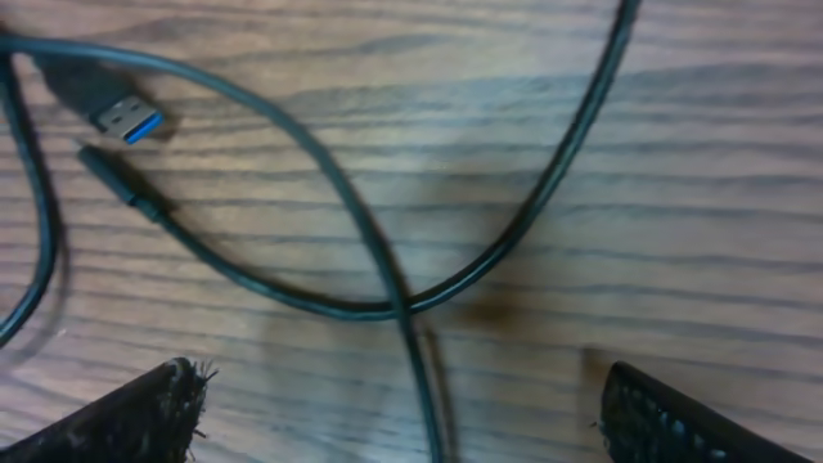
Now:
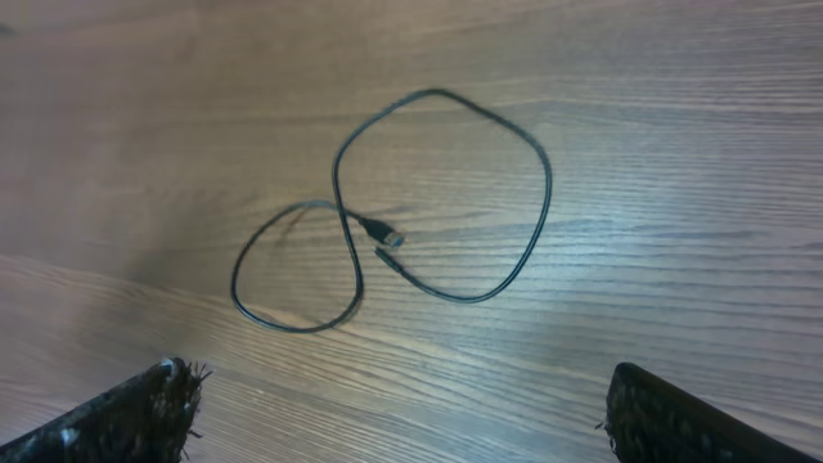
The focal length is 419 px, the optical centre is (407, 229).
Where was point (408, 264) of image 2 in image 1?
[191, 197]
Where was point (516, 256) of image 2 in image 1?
[517, 180]
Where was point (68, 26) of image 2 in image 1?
out of view
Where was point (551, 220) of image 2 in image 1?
[635, 66]
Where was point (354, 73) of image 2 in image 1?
out of view
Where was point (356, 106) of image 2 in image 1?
out of view
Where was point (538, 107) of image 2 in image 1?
out of view
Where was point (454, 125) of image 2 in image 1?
out of view
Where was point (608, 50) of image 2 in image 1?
out of view
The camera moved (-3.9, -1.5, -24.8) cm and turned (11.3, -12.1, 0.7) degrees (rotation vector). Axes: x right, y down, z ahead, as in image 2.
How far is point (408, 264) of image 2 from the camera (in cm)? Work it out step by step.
In image 1: (191, 197)
Lens distortion: small
With the camera's turn undone = (191, 197) rotated by (-11.3, 12.1, -0.7) degrees = (293, 281)
Parallax in x = 293 - 408 = -115 px
Pixels from centre = 293 - 407 = -114 px
Depth = (focal length · move right - pixels from centre · move ahead) / parallax = (419 · (-3.9) - (-114) · (-24.8)) / (-115) = (-1634.1 - 2827.2) / (-115) = -4461.3 / (-115) = 38.8 cm
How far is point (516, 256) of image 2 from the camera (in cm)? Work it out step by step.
In image 1: (517, 180)
Lens distortion: small
With the camera's turn undone = (517, 180) rotated by (-11.3, 12.1, -0.7) degrees = (618, 261)
Parallax in x = 618 - 516 = 102 px
Pixels from centre = 618 - 407 = 211 px
Depth = (focal length · move right - pixels from centre · move ahead) / parallax = (419 · (-3.9) - 211 · (-24.8)) / 102 = (-1634.1 - (-5232.8)) / 102 = 3598.7 / 102 = 35.3 cm
